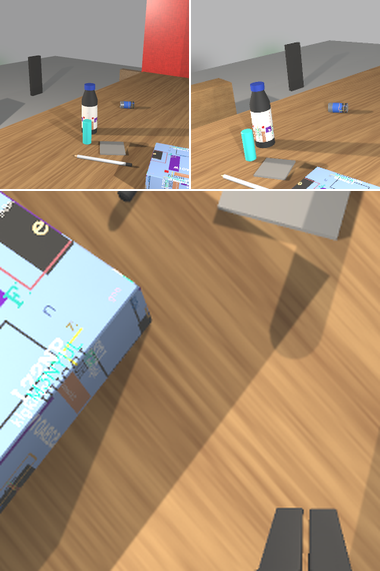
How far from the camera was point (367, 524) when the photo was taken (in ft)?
1.279

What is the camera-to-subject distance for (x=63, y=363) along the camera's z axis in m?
0.377

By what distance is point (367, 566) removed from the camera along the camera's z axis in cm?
38.4

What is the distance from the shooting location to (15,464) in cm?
38.5

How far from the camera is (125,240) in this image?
0.440 m

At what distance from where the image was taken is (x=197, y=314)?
0.426 meters
